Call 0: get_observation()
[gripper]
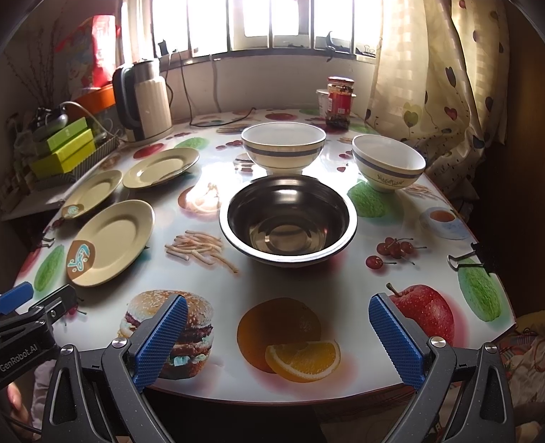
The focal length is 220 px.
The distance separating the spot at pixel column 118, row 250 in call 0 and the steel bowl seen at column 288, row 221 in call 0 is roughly 0.21 m.
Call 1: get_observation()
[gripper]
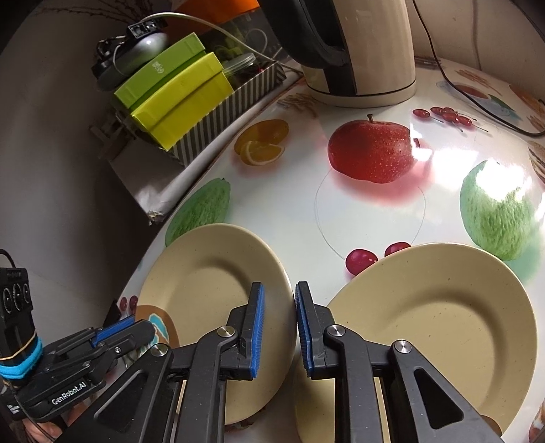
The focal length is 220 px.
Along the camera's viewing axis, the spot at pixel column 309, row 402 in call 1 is 0.08 m out.
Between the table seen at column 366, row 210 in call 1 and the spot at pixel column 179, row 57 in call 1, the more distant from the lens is the spot at pixel column 179, row 57 in call 1.
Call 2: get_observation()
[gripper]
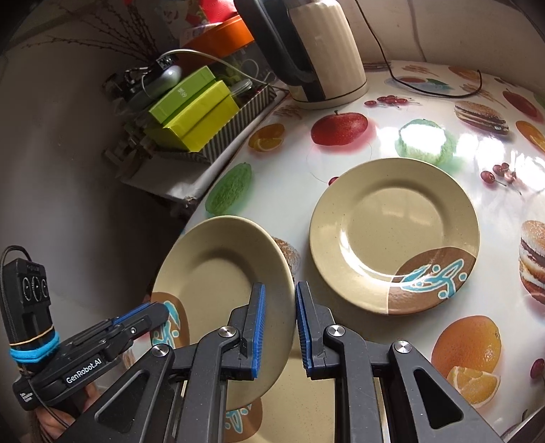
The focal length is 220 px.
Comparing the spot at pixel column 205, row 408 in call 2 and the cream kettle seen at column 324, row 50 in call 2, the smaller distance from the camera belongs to the spot at pixel column 205, row 408 in call 2.
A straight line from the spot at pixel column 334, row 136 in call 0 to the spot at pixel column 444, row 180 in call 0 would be 0.36 m long.
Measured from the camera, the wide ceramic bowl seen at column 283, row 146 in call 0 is 0.23 m away.
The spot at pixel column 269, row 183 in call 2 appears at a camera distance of 0.27 m.
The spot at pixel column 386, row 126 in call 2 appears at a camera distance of 0.24 m.
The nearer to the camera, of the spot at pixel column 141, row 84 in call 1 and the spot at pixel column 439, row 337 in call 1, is the spot at pixel column 439, row 337 in call 1.
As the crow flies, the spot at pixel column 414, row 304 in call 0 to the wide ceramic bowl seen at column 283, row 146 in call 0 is 0.21 m.
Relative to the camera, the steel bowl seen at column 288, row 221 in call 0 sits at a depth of 0.24 m.
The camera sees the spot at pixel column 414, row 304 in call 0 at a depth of 0.16 m.
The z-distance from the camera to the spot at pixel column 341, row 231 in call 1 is 0.14 m.
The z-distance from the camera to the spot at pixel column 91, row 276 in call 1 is 0.74 m.
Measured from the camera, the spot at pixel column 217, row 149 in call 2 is 0.38 m away.
